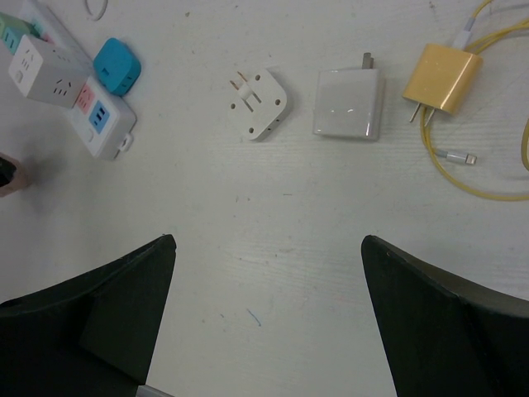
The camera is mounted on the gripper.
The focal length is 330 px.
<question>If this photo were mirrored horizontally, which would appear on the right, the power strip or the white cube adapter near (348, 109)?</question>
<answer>the power strip</answer>
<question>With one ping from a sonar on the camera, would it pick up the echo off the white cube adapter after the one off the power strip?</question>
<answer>no</answer>
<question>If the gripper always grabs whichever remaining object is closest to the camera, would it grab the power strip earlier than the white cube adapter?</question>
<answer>no</answer>
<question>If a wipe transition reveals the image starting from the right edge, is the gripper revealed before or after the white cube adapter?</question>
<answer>after</answer>
